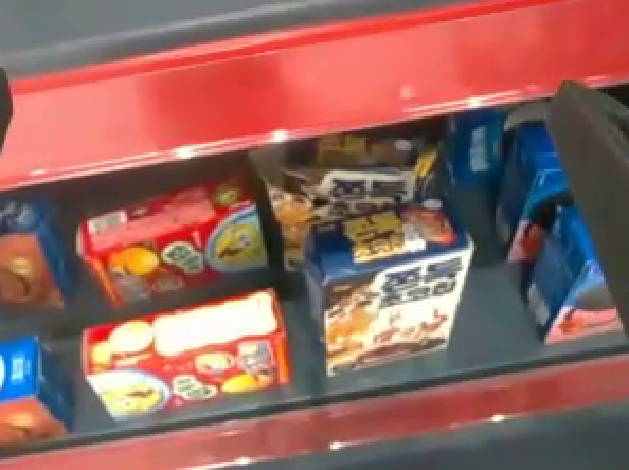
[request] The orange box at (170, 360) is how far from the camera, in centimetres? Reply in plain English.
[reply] The picture puts the orange box at (170, 360) at a depth of 50.0 centimetres.
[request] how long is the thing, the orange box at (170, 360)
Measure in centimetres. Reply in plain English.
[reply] The estimate for the length of the orange box at (170, 360) is 14.4 centimetres.
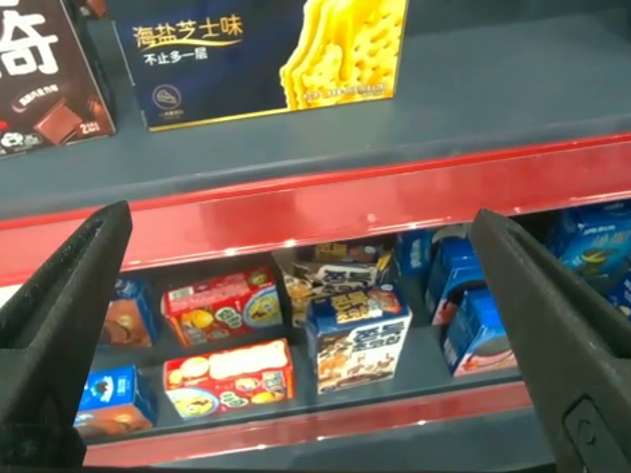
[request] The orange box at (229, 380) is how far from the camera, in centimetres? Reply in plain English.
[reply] The picture puts the orange box at (229, 380) at a depth of 49.7 centimetres.
